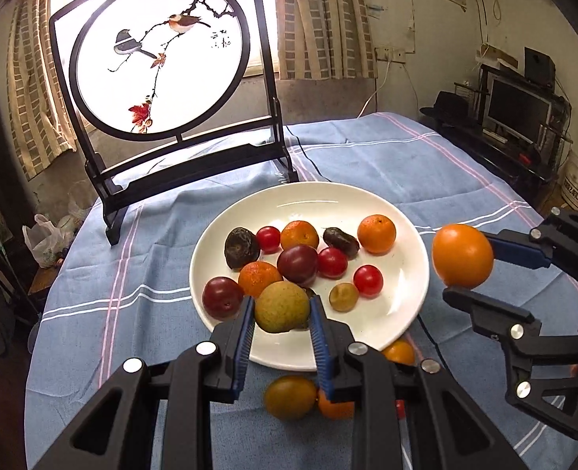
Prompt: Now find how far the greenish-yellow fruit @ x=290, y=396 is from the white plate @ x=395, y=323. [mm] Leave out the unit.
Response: 107

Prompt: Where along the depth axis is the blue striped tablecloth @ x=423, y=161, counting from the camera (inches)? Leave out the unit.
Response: 17

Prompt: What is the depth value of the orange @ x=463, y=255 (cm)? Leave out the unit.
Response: 10

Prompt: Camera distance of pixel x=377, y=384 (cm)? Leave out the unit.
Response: 6

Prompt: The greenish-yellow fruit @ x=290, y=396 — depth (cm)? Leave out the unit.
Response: 15

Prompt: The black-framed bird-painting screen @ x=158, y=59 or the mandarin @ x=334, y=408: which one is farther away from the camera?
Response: black-framed bird-painting screen

